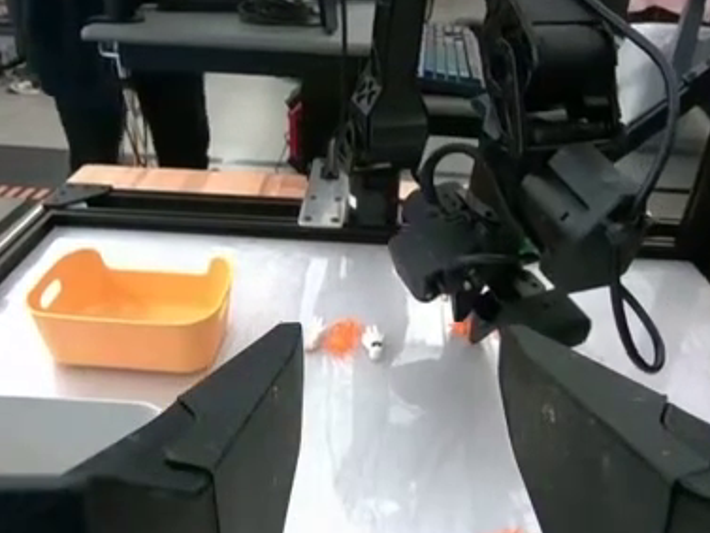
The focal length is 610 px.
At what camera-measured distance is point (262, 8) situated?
1002mm

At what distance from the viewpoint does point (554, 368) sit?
87 millimetres

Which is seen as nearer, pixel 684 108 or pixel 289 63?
pixel 684 108

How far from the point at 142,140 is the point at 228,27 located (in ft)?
1.081

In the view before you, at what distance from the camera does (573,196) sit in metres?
0.362

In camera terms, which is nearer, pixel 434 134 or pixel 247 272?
pixel 247 272

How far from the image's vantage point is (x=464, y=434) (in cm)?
45.1

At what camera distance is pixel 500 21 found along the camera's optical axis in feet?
1.240

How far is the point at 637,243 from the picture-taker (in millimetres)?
371

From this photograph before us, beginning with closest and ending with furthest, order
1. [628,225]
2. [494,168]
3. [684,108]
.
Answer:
[628,225] → [494,168] → [684,108]

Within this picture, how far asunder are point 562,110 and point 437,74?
615mm

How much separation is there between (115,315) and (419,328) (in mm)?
272

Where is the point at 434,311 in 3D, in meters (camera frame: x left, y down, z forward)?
(-0.074, 0.042, 0.577)

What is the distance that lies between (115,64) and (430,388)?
0.814 m

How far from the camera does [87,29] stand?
94.2cm

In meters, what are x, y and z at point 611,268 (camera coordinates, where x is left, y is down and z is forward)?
(-0.155, 0.001, 0.371)

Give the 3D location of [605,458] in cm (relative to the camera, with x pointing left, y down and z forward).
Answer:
(-2.9, 2.2, 7.2)

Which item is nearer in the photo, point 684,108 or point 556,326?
point 556,326

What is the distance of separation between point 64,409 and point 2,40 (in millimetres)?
4689

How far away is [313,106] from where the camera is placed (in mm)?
958

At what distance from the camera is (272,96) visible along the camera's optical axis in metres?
3.705

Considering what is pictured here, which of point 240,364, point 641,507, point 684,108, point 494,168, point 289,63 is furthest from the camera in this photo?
point 289,63

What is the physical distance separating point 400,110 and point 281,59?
0.398 m
